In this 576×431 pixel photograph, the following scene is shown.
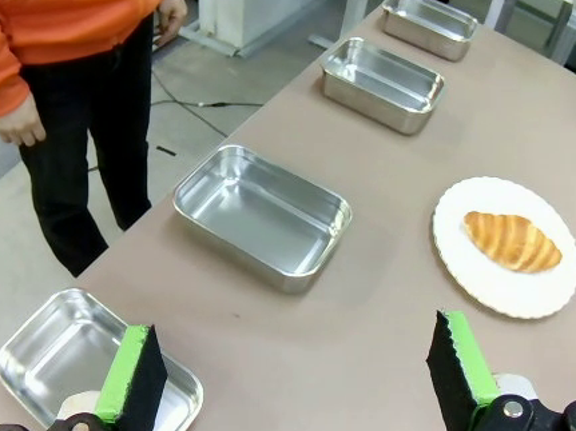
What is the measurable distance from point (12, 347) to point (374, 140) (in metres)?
0.550

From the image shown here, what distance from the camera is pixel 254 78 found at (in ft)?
7.074

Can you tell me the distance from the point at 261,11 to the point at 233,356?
201.2 cm

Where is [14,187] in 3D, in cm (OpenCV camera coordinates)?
(-103.7, -10.2, 163.4)

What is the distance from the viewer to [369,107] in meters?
0.715

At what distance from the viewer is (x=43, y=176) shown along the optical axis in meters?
0.877

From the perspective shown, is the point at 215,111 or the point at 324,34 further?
the point at 324,34

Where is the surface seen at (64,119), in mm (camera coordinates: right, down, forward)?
(-398, -172, 792)

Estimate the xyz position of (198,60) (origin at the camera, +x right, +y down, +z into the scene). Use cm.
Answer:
(-42.2, -73.8, 219.8)

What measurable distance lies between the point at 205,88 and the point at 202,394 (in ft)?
5.997

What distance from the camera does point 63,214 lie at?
0.975 m

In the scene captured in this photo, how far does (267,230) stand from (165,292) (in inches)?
5.63

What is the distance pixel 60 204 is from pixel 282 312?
25.76 inches

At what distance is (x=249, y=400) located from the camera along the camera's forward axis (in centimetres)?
45.3

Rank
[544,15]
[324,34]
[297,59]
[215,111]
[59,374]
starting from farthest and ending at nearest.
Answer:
[544,15] > [324,34] > [297,59] > [215,111] > [59,374]

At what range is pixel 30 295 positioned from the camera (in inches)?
54.74

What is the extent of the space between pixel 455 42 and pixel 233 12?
4.917 feet

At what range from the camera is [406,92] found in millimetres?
782

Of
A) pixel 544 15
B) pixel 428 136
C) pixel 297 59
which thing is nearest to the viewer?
pixel 428 136

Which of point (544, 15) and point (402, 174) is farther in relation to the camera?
point (544, 15)

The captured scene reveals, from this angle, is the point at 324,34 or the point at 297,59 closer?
the point at 297,59

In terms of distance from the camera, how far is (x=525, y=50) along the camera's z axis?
95.7cm

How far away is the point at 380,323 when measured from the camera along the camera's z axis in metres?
0.524
